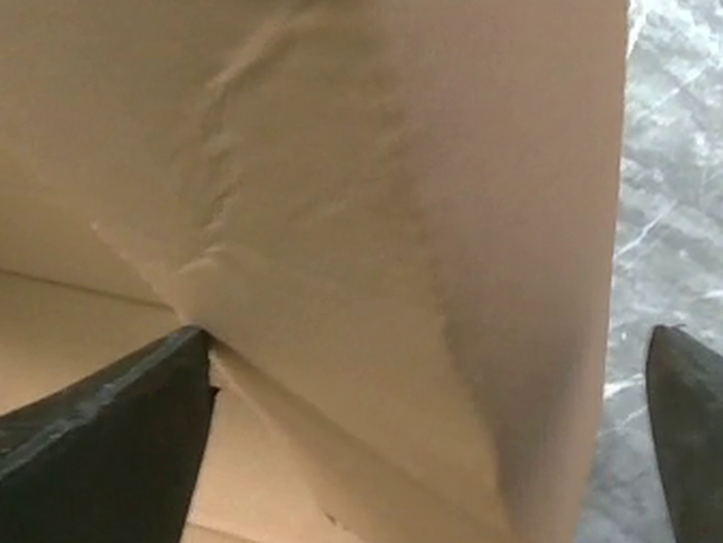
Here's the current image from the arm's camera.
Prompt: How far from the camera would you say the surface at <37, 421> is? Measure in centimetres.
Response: 10.3 centimetres.

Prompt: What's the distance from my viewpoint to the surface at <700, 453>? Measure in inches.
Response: 4.4 inches.

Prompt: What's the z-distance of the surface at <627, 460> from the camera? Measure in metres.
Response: 0.304 metres.

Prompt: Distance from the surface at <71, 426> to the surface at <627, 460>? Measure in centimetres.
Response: 24.7 centimetres.

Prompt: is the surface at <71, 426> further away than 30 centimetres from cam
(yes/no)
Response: No.

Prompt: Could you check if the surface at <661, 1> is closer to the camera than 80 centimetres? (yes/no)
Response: Yes.

